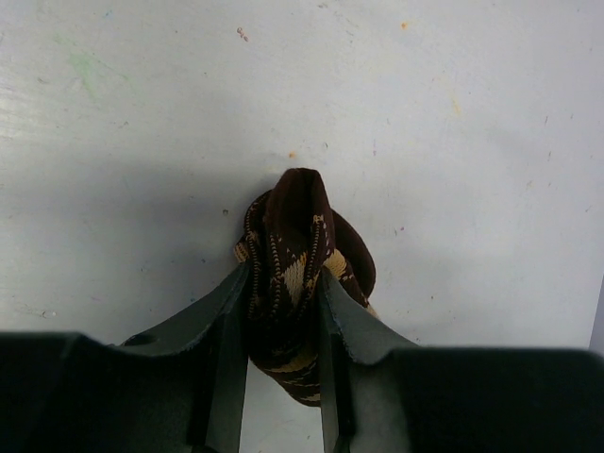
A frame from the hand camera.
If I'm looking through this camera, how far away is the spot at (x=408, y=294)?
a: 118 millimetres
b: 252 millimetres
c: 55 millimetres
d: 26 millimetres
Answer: b
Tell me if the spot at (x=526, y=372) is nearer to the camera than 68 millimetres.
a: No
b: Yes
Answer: b
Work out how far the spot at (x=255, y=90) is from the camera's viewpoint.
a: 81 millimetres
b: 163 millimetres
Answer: b
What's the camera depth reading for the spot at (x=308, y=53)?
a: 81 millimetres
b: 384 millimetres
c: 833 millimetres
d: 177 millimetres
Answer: d
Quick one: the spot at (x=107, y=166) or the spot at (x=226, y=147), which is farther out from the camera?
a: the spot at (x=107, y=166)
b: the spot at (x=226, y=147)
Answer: b
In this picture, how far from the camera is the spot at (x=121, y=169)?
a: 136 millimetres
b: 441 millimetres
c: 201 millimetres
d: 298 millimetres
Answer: a
